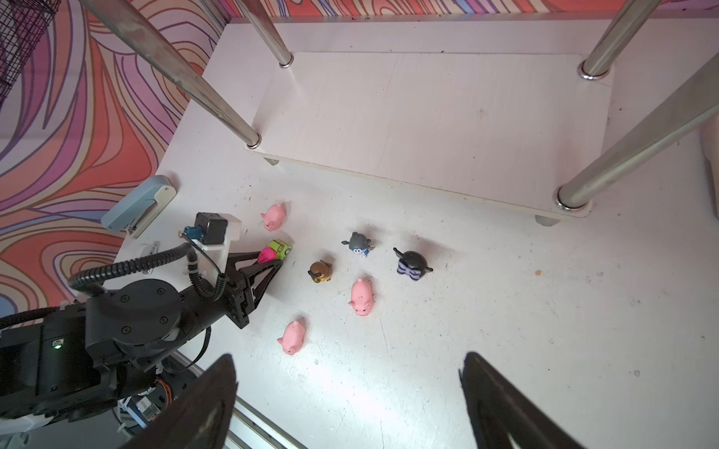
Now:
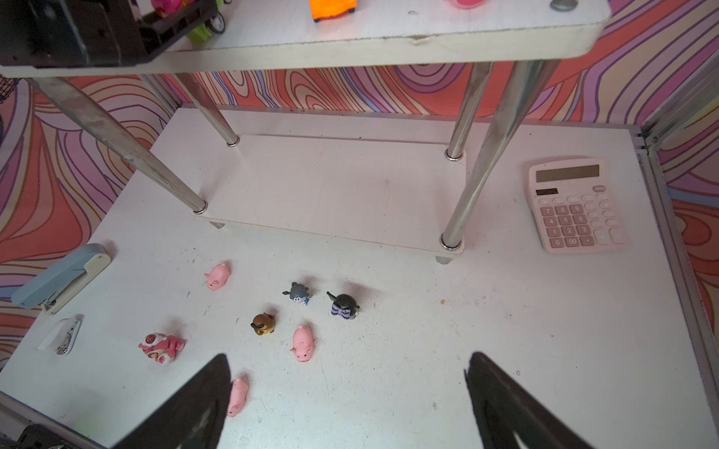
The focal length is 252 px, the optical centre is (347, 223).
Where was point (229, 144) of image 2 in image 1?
[282, 64]
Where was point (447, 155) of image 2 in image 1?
[582, 71]
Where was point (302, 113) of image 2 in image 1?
[367, 21]
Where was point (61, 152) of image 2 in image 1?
[120, 78]
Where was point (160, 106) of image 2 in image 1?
[208, 22]
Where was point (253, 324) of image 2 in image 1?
[310, 272]
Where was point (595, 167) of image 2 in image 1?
out of view
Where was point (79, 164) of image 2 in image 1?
[138, 92]
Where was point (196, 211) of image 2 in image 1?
[249, 145]
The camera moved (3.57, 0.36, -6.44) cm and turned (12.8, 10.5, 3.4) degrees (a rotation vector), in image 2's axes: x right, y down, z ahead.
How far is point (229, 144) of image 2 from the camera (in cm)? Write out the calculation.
In image 1: (282, 64)
Lens distortion: small, but non-square pixels can throw off triangulation
Depth ~ 55.9 cm
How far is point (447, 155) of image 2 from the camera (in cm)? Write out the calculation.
In image 1: (582, 71)
Lens distortion: small, but non-square pixels can throw off triangulation
Depth ~ 45.8 cm
